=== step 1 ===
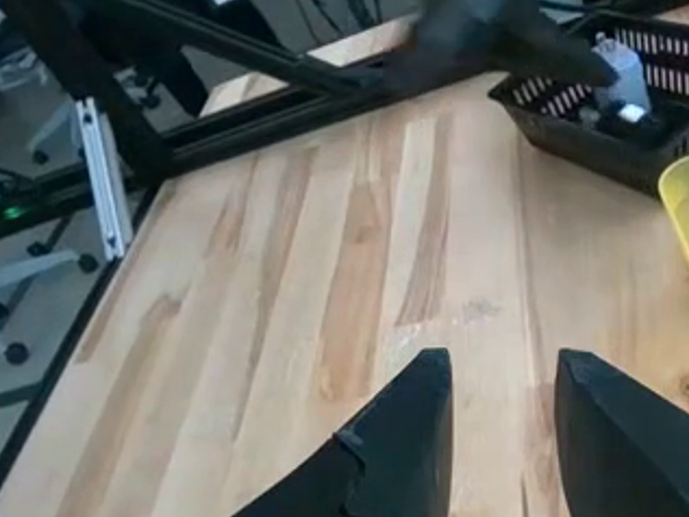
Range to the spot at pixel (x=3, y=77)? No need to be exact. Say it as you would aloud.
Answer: Three thousand six hundred ninety-one millimetres.
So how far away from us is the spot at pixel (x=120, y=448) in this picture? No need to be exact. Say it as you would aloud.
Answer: Four hundred eighty-eight millimetres.
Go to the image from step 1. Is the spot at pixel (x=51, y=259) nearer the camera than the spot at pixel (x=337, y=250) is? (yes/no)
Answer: No.
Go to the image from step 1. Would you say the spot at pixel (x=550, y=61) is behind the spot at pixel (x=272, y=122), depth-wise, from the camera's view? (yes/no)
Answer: No.
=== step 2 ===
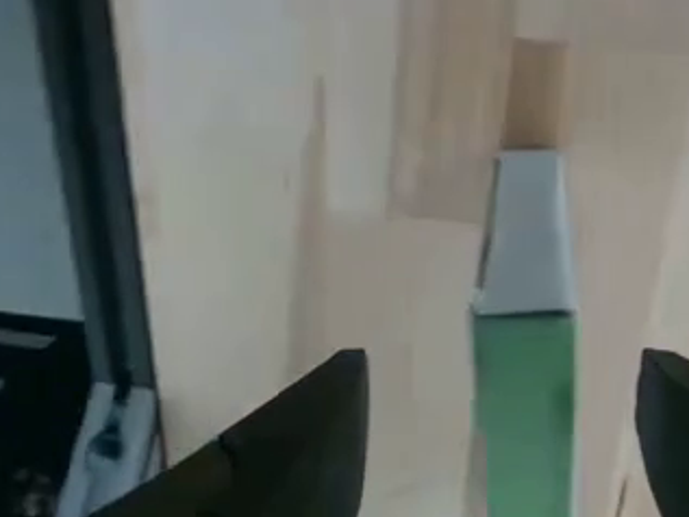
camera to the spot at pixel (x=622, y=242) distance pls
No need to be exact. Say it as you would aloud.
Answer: One hundred eighty millimetres.
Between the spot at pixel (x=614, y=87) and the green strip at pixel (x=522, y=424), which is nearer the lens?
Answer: The green strip at pixel (x=522, y=424).
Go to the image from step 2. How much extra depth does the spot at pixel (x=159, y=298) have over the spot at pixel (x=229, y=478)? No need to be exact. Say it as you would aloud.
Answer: One hundred fifty-nine millimetres.
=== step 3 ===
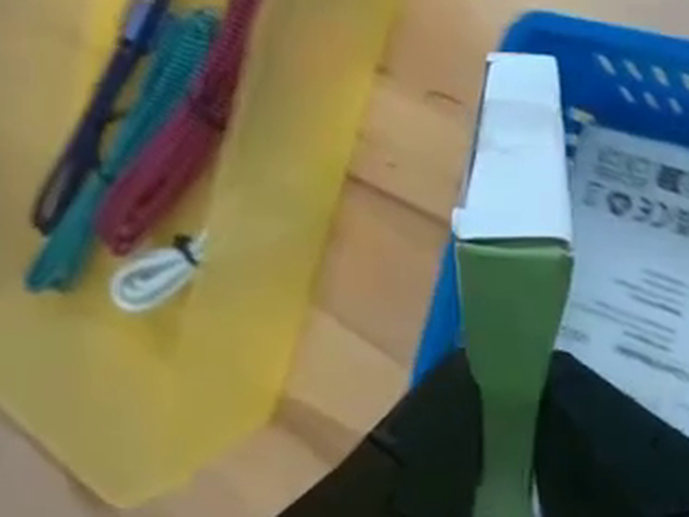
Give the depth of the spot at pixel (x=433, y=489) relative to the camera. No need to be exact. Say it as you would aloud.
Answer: Sixty-three millimetres.
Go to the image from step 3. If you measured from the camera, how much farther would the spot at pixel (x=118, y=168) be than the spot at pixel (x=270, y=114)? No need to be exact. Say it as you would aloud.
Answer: Ninety-eight millimetres.
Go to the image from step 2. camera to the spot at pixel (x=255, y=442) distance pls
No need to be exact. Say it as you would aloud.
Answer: Seventy-five millimetres.
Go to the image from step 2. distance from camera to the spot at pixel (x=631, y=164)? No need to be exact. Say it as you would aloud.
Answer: One hundred seventy-one millimetres.
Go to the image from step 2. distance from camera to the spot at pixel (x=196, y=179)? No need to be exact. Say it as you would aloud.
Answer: Two hundred five millimetres.
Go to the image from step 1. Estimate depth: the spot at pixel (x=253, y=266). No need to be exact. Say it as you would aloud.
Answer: Five hundred seventy-six millimetres.
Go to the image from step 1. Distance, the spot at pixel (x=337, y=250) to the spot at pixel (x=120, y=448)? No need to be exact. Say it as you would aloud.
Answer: One hundred ninety-nine millimetres.
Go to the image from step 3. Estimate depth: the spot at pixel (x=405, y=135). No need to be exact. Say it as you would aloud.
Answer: Two hundred fifty-five millimetres.
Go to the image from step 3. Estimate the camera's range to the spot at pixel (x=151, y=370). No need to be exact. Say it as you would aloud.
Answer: Three hundred forty-seven millimetres.
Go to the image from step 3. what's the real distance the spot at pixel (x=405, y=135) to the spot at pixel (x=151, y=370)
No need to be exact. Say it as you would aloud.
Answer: One hundred seventy-four millimetres.
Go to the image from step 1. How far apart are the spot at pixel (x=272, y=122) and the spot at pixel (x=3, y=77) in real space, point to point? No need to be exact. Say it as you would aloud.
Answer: Three thousand four hundred forty-four millimetres.
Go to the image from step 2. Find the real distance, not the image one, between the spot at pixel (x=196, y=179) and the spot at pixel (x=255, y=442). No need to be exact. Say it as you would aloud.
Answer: One hundred forty millimetres.
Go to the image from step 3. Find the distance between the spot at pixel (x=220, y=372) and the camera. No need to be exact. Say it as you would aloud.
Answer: Two hundred fifty-nine millimetres.
